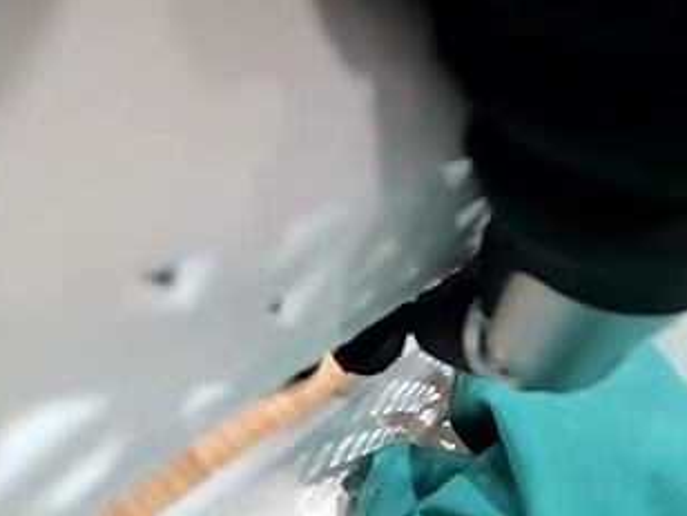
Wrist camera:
The point at (632, 184) — depth? Round it. Use a full sentence.
The range from the camera to the point at (632, 184) is 7cm.

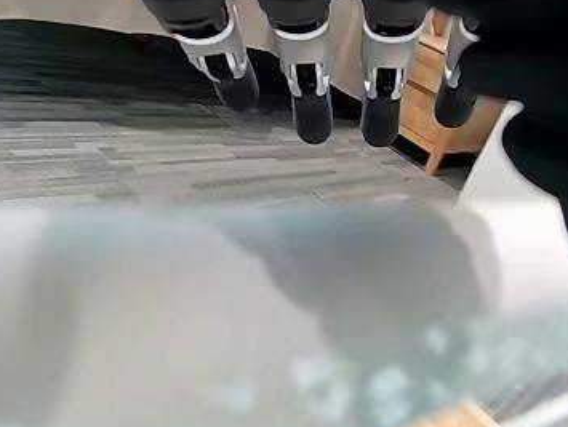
The point at (301, 336) — depth? Round it. Use a full sentence.
The range from the camera to the point at (301, 336) is 20cm.

